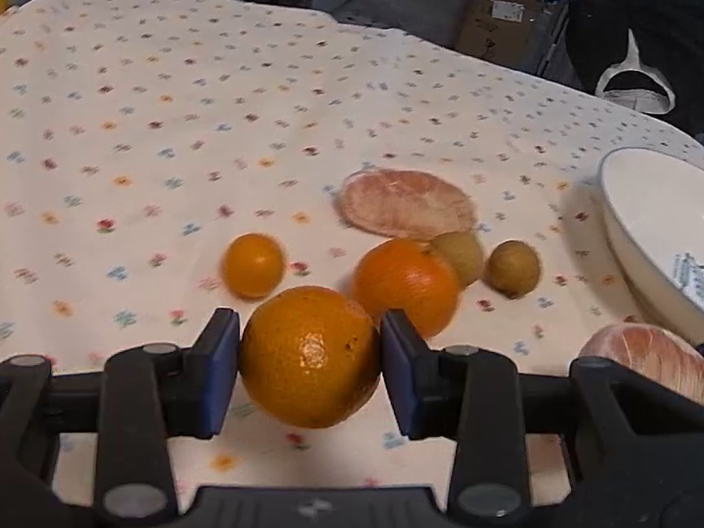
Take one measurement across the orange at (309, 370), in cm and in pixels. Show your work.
Physical size ~ 3.5 cm
Edges: (309, 286), (309, 428)
Apparent size = 428 - 286 = 142 px
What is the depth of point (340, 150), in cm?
34.5
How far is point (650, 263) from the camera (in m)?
0.266
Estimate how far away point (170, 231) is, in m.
0.258
